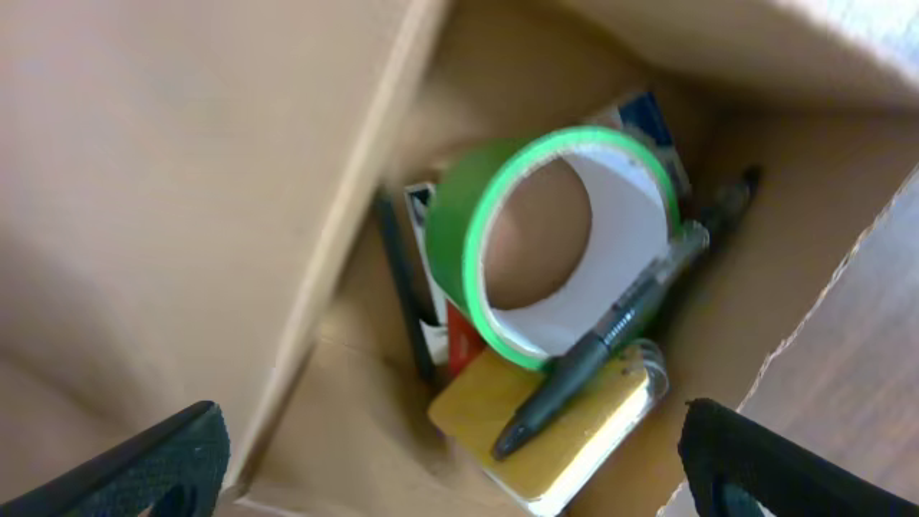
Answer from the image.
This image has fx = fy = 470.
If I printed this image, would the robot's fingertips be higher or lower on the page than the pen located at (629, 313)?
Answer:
In the image, the robot's fingertips appear lower than the pen located at (629, 313).
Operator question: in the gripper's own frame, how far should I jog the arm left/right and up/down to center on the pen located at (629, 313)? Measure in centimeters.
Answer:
You'd move 6.3 centimeters to the right and 2.1 centimeters down.
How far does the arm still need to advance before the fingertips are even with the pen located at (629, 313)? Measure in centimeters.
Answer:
Looks like 7.5 centimeters.
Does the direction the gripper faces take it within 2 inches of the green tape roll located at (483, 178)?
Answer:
Yes.
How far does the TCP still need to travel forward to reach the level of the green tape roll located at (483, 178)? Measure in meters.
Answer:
About 0.084 meters along the axis.
